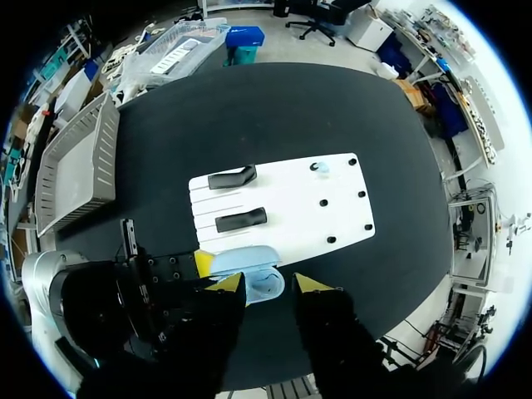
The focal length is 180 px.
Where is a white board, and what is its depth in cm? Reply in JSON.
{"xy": [287, 189], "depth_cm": 26.8}
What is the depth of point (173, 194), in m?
0.253
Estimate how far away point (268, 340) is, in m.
0.245
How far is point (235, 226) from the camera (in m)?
0.231
